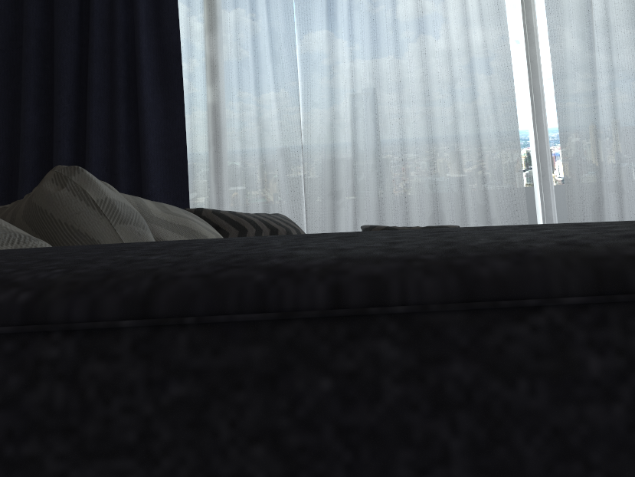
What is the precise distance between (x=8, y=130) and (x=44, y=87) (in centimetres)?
30

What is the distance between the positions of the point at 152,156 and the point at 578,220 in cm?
217

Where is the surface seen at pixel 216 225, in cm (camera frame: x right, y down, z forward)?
(-36, -5, 243)

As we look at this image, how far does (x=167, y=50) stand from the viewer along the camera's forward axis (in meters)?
3.53

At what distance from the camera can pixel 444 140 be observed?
136 inches

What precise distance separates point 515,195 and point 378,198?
681mm

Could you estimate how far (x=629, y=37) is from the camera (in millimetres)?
3267

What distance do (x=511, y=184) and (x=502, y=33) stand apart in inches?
30.8

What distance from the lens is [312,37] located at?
351cm

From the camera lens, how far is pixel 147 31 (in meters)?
3.55

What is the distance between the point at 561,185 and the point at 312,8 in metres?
1.61

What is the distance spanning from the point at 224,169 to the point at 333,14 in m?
0.99

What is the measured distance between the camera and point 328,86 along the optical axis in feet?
11.4

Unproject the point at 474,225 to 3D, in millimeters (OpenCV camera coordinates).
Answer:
(793, -68, 3412)

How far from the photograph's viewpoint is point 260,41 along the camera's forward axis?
11.6 ft

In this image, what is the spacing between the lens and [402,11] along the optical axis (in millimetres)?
3501

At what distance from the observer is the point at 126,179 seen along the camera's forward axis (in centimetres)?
353

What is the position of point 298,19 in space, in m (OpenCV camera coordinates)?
(-0.10, -1.17, 3.53)
